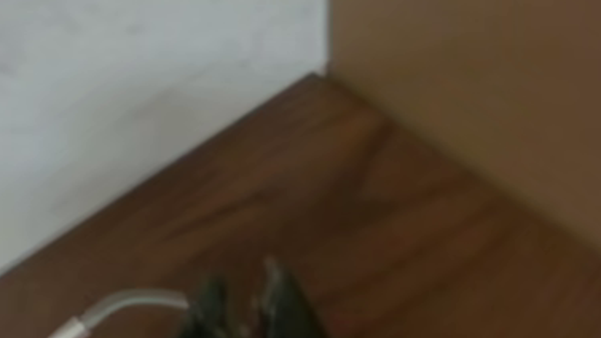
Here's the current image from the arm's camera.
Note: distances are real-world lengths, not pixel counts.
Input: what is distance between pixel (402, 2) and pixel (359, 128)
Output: 8.2 cm
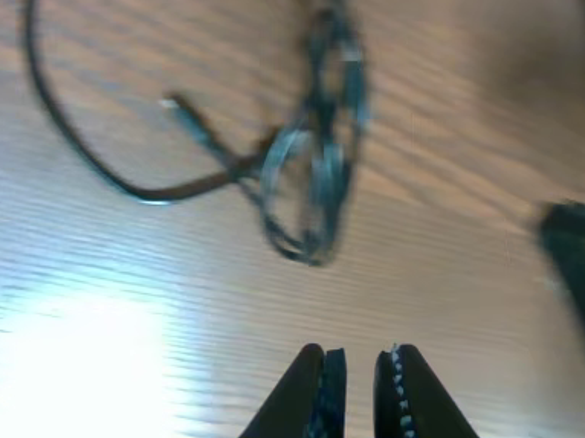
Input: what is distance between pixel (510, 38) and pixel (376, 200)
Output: 14.7 cm
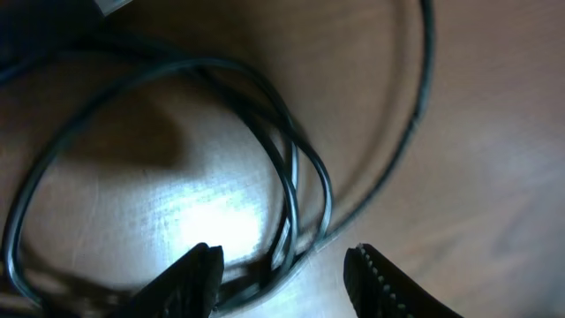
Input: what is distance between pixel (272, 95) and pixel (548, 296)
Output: 33.0 cm
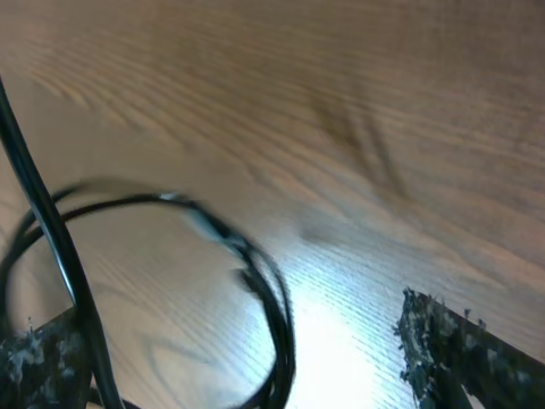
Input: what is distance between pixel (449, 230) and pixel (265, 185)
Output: 14.6 cm
